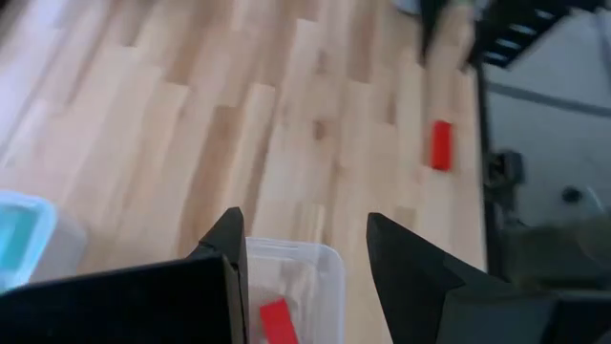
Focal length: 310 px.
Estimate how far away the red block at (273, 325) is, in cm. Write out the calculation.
True span ≈ 3.0 cm
Opposite edges: (263, 329), (291, 320)
Apparent span = √((291 − 263)² + (329 − 320)²) = 29 px
Distance from the camera = focal length × true span / apparent span = 310 × 3.0 / 29 = 32.1 cm
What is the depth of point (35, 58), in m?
0.412
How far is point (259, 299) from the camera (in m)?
0.355
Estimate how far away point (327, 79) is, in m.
0.477
